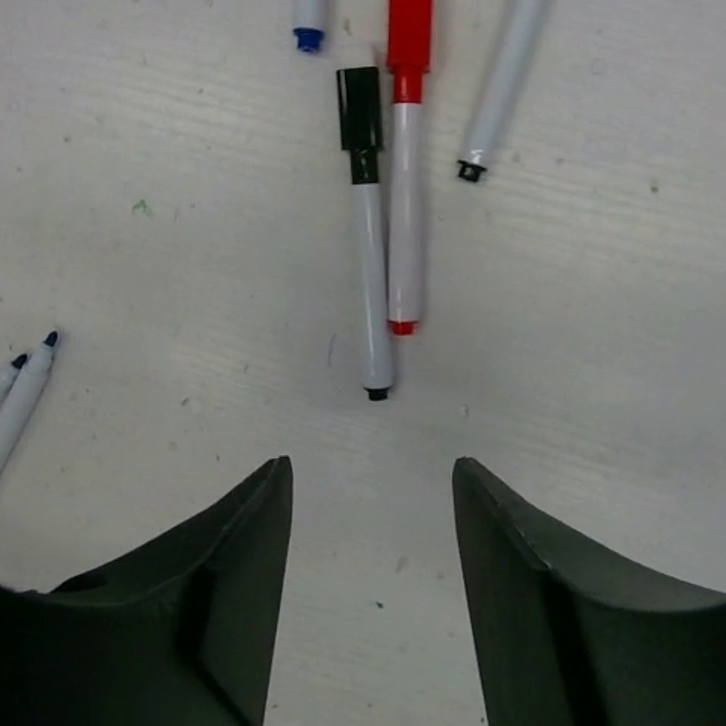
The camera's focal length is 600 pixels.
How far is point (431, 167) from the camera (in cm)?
18.9
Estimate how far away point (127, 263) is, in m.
0.21
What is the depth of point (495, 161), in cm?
18.7
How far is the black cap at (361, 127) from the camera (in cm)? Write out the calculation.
Physical size ≈ 3.3 cm
Opposite edges: (357, 69), (365, 183)
Size in pixels = sqrt((365 - 357)^2 + (183 - 69)^2) = 114 px
Distance from the camera = focal length * physical size / size in pixels = 600 * 3.3 / 114 = 17.4 cm
